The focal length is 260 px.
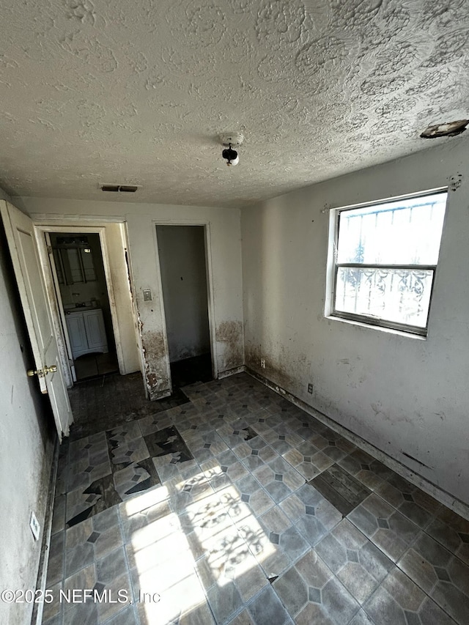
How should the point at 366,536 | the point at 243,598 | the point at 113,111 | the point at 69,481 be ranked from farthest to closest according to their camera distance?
the point at 69,481 > the point at 366,536 > the point at 243,598 > the point at 113,111

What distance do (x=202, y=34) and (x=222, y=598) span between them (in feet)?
7.71

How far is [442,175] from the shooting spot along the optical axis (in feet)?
5.23

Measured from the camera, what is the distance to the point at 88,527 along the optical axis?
175 cm

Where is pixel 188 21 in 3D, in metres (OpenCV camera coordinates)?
(-0.12, -0.73, 0.65)

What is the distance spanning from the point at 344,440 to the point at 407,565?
97 cm

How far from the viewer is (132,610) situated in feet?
4.35

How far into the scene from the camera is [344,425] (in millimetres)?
2465

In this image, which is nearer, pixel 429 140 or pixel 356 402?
pixel 429 140

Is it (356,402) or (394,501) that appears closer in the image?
(394,501)

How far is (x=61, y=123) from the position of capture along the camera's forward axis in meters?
1.10

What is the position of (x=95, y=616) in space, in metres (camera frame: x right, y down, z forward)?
(-0.71, 1.55, 1.31)

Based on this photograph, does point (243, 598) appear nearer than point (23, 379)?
Yes

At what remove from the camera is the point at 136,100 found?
0.96 meters

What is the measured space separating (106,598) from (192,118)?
2.44 meters

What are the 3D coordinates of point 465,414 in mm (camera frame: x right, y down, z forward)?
(1482, 653, 1648)

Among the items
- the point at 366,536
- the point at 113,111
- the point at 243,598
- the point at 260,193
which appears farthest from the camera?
the point at 260,193

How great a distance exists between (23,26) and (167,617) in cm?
234

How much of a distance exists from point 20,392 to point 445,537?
9.56 ft

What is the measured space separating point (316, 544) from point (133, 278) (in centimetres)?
284

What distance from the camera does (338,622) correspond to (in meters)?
1.25

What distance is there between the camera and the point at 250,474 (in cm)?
210

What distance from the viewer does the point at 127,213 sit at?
9.24ft
